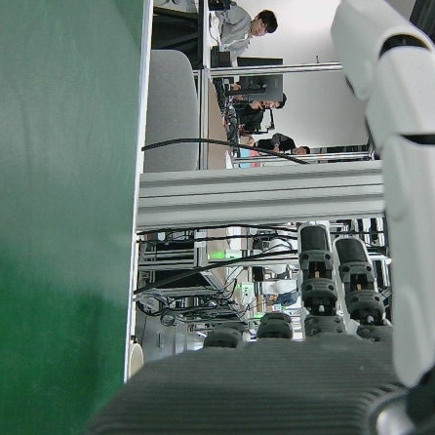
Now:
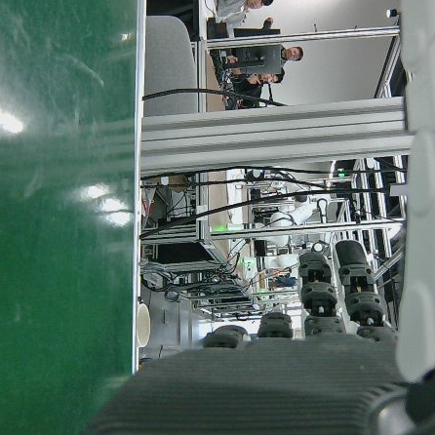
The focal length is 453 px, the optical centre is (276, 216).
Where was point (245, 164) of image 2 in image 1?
[243, 222]
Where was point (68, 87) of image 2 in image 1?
[66, 183]
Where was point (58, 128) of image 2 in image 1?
[53, 229]
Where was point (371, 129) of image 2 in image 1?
[368, 191]
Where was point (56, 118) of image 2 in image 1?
[52, 220]
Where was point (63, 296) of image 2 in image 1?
[52, 398]
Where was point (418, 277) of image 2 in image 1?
on the gripper
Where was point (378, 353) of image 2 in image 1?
on the gripper
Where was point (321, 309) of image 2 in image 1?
on the gripper
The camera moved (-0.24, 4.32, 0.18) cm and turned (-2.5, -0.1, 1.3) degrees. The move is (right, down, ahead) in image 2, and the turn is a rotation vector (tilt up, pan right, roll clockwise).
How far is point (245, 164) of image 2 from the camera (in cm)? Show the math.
Same point in image 1: (243, 222)
Lens distortion: small
Corrected for the turn = (243, 222) rotated by (2.5, 0.1, -1.3) degrees = (244, 203)
Parallax in y = 203 - 164 = 39 px
Pixels from centre = 203 - 216 = -13 px
Depth = (focal length × move down - pixels from centre × move ahead) / parallax = (453 × 4.32 - (-13) × 0.18) / 39 = (1956.96 - (-2.34)) / 39 = 1959.3 / 39 = 50.2 cm
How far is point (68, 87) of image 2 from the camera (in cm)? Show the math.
Same point in image 1: (66, 183)
Lens distortion: small
Corrected for the turn = (66, 183) rotated by (2.5, 0.1, -1.3) degrees = (65, 168)
Parallax in y = 168 - 87 = 81 px
Pixels from centre = 168 - 216 = -48 px
Depth = (focal length × move down - pixels from centre × move ahead) / parallax = (453 × 4.32 - (-48) × 0.18) / 81 = (1956.96 - (-8.64)) / 81 = 1965.6 / 81 = 24.3 cm
